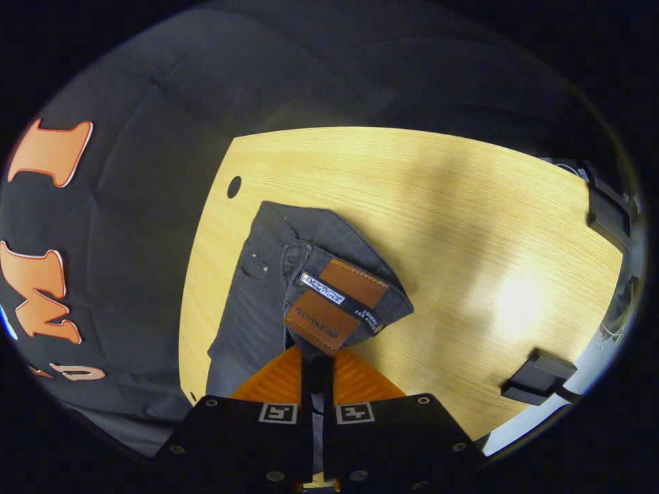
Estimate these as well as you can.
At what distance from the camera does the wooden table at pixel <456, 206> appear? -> 19.3 centimetres
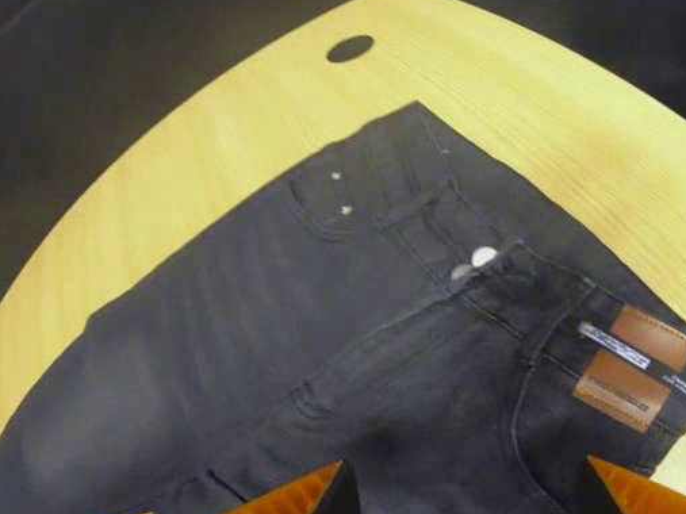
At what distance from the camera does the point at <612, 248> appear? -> 22.7 centimetres
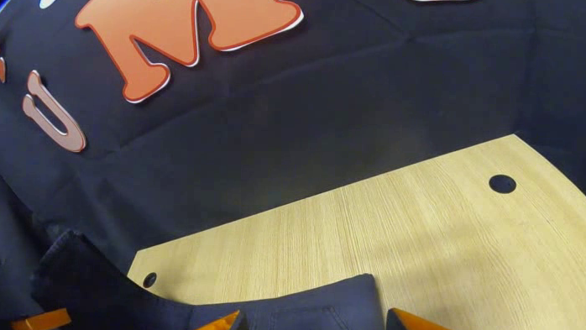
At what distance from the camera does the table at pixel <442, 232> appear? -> 39.1 centimetres
